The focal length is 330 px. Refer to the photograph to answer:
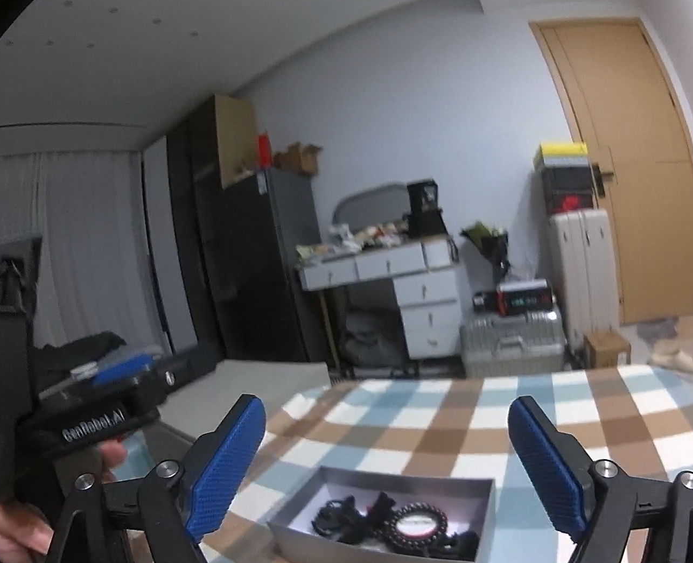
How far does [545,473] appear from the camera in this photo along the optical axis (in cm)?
7.1

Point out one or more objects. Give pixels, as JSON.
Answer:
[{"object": "dark beaded bracelet", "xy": [416, 525]}]

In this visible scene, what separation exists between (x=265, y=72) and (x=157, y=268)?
2.112m

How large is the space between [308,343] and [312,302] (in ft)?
0.906

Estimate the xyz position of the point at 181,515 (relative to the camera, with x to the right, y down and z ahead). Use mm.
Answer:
(-44, 57, 61)

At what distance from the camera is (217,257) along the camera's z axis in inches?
97.81

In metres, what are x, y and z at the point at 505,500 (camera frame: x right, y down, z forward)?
(0.155, 0.220, 0.252)

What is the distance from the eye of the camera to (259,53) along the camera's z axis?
7.081 feet

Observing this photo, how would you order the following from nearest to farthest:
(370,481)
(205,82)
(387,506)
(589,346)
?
(387,506), (370,481), (589,346), (205,82)

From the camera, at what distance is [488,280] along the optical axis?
1887 mm

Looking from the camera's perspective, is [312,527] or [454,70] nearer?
[312,527]

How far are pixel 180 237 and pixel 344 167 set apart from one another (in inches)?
62.49

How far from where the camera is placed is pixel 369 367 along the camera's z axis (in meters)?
1.982

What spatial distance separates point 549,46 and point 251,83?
8.301 ft

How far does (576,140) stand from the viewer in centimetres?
154.2

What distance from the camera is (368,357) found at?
1.975 metres

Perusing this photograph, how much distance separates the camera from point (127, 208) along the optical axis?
290.9 centimetres

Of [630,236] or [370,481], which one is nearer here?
[370,481]
